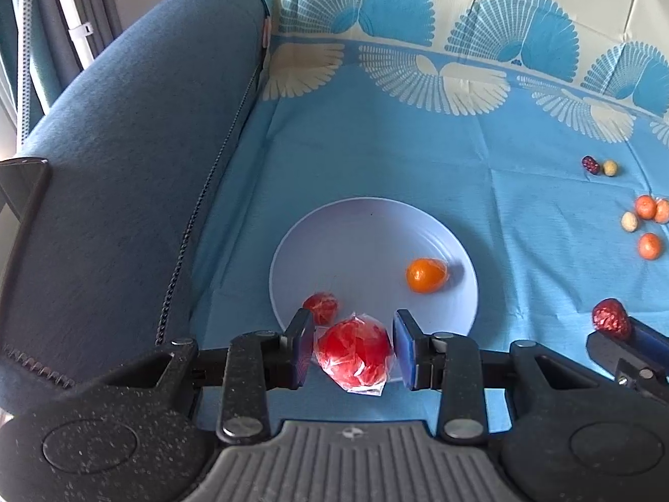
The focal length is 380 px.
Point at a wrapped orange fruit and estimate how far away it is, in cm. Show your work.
Location: (426, 274)
Edges: (406, 275), (449, 275)
Span in the image = 449 − 406 = 43 px
Real span ≈ 4.2 cm
Depth = focal length × real span ÷ span in the image = 380 × 4.2 ÷ 43 = 37.1 cm
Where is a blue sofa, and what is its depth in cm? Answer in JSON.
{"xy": [130, 172], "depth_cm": 26.5}
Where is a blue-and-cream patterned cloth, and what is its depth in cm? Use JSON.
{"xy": [417, 152], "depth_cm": 48.6}
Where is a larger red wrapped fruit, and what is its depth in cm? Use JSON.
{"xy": [354, 354], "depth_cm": 13.0}
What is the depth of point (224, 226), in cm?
38.5
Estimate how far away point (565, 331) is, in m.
0.342
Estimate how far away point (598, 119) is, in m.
0.578
